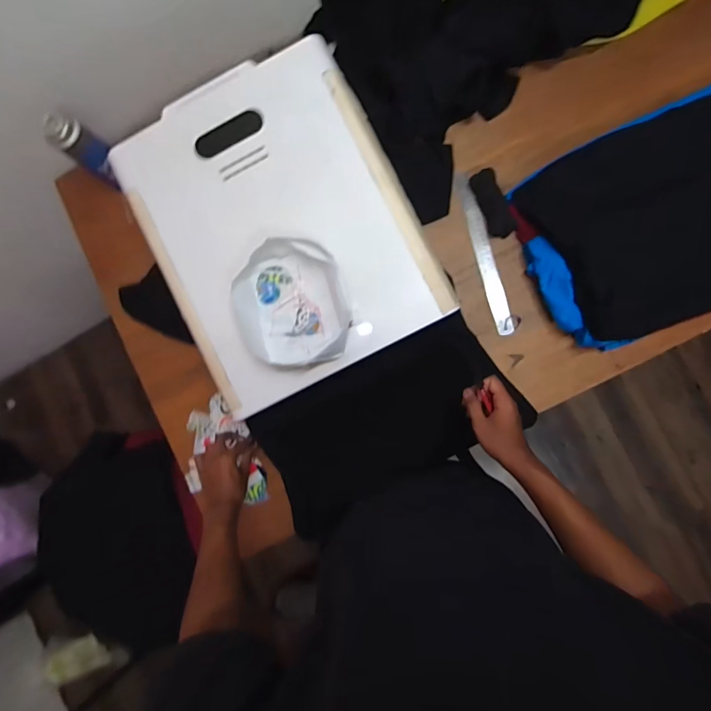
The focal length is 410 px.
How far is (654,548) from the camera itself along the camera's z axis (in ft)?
4.860

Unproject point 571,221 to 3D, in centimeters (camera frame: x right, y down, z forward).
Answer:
(37.1, -23.1, 69.6)

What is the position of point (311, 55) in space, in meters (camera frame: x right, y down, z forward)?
(-0.070, -0.476, 0.643)

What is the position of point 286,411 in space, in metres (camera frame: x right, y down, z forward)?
(-0.128, 0.104, 0.753)

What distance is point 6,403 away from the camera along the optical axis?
1666mm

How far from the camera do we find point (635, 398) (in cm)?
147.4

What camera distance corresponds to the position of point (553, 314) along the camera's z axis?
2.395 ft

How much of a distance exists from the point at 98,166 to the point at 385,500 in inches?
32.64

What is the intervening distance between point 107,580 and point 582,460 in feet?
5.292

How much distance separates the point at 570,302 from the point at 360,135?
45.4 centimetres

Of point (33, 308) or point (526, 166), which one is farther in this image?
point (33, 308)

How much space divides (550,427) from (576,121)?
109.8cm

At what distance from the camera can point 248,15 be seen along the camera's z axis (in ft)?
2.694

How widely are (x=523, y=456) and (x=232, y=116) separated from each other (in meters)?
0.691

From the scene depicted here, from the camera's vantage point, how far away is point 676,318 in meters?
0.731

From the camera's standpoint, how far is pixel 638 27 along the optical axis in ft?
2.481

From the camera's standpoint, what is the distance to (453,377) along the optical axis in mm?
756

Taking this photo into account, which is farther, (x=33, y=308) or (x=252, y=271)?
(x=33, y=308)

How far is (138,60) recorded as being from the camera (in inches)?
31.58

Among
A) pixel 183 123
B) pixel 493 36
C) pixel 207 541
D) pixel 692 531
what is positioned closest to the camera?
pixel 207 541

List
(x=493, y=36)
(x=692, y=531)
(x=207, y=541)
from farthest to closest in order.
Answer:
(x=692, y=531) → (x=493, y=36) → (x=207, y=541)

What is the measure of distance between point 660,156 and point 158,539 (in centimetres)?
151.5

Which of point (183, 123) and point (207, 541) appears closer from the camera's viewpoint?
point (207, 541)
